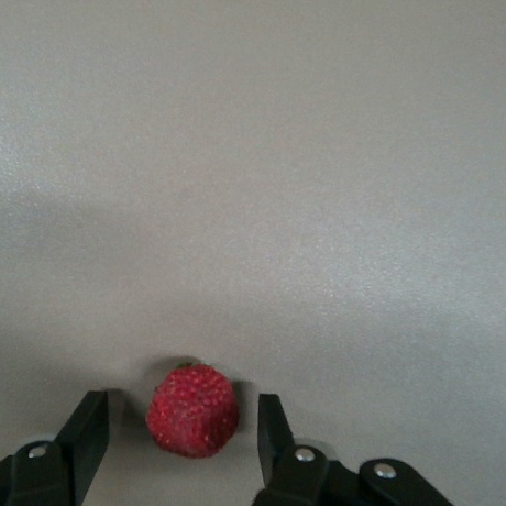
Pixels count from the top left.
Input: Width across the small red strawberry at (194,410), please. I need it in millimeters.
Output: Something like 31 mm.
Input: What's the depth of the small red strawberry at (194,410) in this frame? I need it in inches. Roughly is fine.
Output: Estimated at 5 in.
